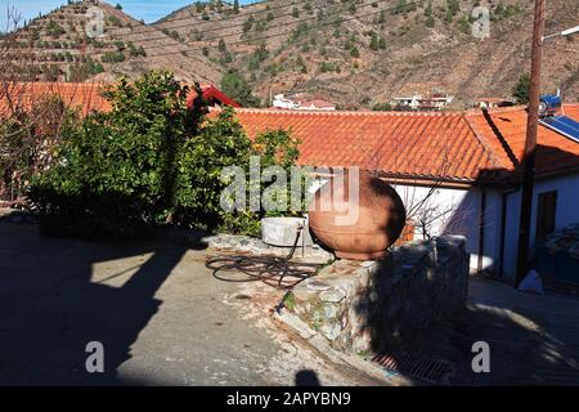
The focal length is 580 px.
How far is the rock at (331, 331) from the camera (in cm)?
544.5
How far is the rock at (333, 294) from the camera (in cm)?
552.7
